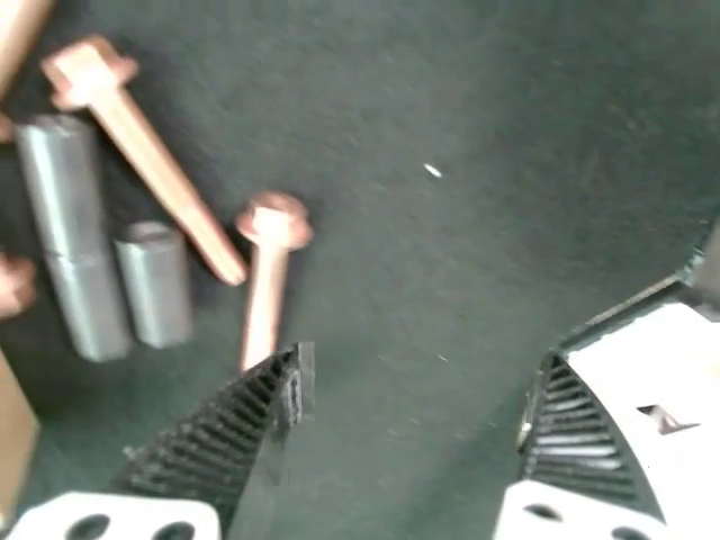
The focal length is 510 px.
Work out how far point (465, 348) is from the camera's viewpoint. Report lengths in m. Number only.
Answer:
0.211
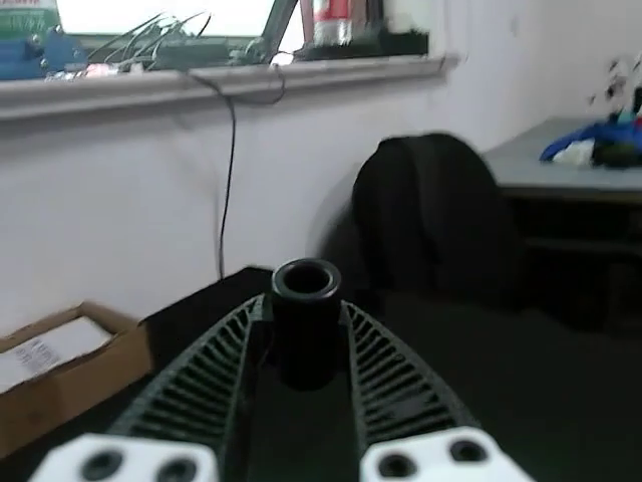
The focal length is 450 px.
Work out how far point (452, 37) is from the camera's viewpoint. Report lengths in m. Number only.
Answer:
1.221
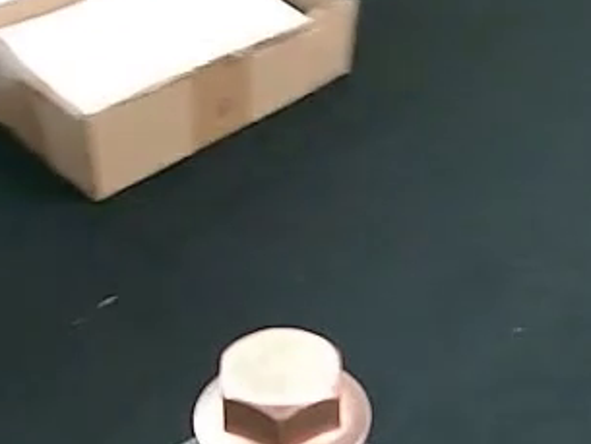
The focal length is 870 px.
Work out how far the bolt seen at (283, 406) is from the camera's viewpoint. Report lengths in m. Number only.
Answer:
0.110
